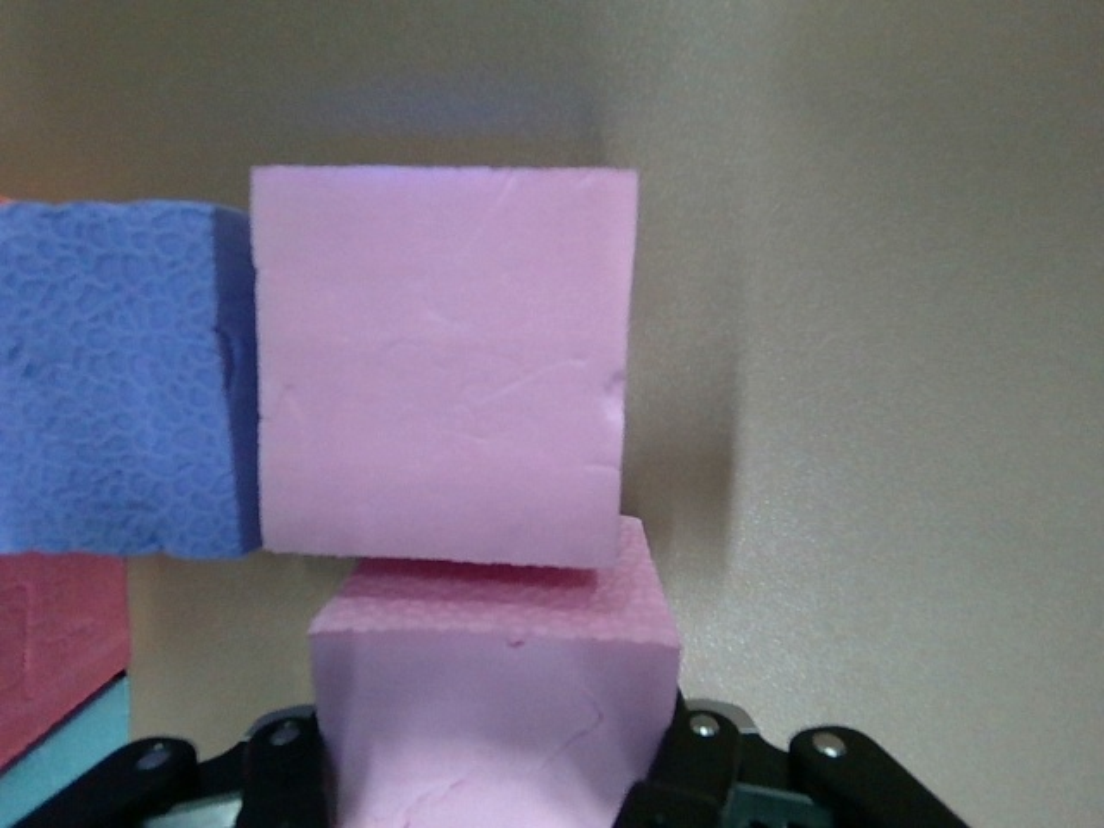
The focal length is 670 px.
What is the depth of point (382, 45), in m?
0.153
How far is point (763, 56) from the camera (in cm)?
14.8
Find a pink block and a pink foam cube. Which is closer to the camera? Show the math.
Pink block: at (442, 309), depth ≈ 10.0 cm
Pink foam cube: at (62, 602), depth ≈ 15.7 cm
Comparison: 10.0 < 15.7
Answer: pink block
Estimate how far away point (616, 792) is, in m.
0.111
